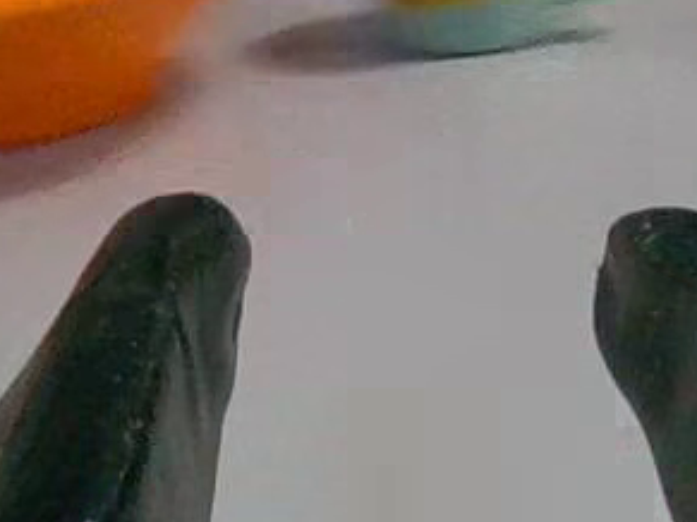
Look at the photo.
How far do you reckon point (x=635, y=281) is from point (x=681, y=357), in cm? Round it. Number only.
1
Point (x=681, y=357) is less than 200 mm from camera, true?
Yes
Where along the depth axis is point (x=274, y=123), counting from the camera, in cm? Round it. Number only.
32
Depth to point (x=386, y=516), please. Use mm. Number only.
157
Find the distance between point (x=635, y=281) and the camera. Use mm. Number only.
95
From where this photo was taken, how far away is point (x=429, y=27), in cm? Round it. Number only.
35
